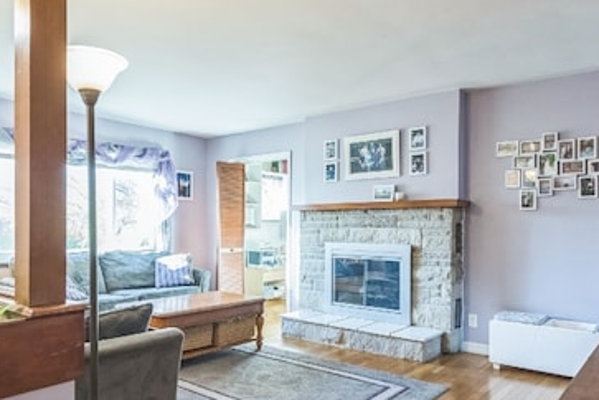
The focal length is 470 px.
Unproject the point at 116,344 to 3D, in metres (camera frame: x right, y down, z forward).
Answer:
(-0.95, 0.74, 2.30)

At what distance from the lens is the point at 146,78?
163 inches

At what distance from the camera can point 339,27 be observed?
10.4ft

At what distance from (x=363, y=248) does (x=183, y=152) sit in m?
3.07

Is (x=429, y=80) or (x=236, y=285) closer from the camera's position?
(x=429, y=80)

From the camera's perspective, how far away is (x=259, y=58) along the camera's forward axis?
3.73 metres

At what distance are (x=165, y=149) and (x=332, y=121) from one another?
2.37 m

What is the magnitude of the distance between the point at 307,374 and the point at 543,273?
2307 millimetres

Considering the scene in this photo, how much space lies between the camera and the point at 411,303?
486 cm

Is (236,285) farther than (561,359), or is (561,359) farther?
(236,285)

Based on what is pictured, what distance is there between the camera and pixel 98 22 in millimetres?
2950

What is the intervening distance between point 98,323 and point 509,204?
384 cm

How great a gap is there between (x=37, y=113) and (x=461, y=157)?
4.25m

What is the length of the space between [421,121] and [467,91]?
49 cm

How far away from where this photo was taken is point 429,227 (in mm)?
4769

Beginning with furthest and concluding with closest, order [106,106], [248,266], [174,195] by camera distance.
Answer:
[248,266] → [174,195] → [106,106]

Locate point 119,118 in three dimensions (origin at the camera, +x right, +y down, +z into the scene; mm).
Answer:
(-2245, -1003, 5716)

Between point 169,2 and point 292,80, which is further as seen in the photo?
point 292,80

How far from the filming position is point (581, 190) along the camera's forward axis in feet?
14.0

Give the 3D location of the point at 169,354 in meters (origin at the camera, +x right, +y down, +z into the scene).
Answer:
(-0.75, 0.88, 2.56)

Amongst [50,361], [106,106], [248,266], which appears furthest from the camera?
[248,266]

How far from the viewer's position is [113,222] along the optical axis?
5.79m

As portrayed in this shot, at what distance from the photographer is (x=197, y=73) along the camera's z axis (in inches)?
159
